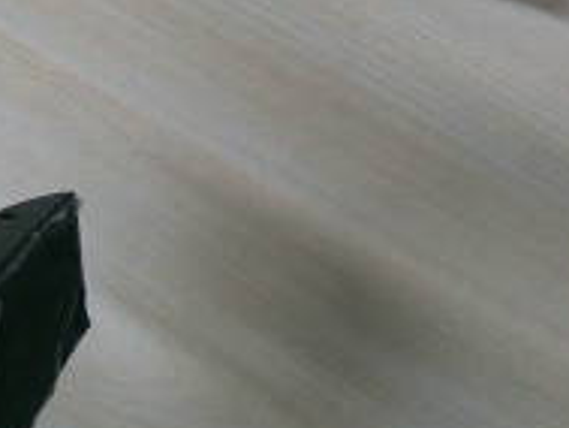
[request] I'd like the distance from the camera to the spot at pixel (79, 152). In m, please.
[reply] Approx. 0.148 meters.
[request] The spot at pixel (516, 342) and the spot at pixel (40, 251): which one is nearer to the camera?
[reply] The spot at pixel (40, 251).
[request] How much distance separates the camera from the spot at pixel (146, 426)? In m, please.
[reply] Approx. 0.148 meters.
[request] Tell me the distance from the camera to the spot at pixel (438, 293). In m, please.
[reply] Approx. 0.147 meters.
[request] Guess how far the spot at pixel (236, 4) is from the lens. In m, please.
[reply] Approx. 0.147 meters.
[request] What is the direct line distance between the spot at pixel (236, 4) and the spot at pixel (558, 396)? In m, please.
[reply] Approx. 0.114 meters.
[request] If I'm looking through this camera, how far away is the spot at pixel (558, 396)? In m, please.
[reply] Approx. 0.147 meters.
